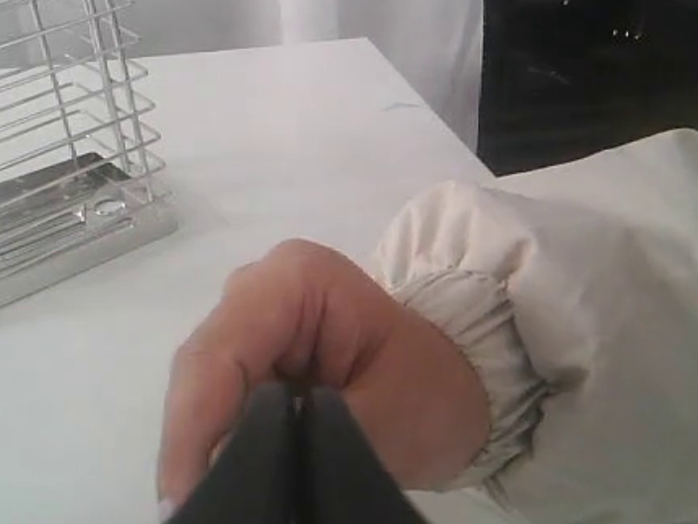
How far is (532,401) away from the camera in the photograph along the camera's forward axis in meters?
0.26

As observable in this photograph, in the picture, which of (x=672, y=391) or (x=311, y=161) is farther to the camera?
(x=311, y=161)

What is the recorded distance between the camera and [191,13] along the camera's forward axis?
765mm

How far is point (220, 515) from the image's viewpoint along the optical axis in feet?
0.26

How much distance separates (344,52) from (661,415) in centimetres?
51.6

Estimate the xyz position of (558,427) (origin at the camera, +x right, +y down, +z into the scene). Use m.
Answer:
(0.065, 0.051, 0.260)

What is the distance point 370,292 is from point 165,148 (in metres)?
0.37

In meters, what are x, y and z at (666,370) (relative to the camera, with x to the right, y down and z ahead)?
(0.098, 0.033, 0.259)

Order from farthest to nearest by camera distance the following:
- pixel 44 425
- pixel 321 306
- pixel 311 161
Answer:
pixel 311 161, pixel 44 425, pixel 321 306

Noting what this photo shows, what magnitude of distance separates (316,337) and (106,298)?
233mm

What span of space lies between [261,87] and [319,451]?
58.7cm

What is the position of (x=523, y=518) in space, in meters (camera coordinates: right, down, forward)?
(0.060, 0.089, 0.289)

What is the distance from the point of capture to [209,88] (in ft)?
2.14

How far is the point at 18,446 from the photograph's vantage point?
1.106 ft

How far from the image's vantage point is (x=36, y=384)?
14.46 inches

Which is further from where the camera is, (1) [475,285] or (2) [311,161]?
(2) [311,161]

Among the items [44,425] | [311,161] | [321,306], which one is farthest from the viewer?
[311,161]

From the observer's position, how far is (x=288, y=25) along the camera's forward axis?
0.79 m

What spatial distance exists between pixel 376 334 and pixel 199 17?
0.62m

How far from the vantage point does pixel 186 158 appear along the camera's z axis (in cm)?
55.1

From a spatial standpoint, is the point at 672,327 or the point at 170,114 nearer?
the point at 672,327

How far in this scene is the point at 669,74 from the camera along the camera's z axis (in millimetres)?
1993
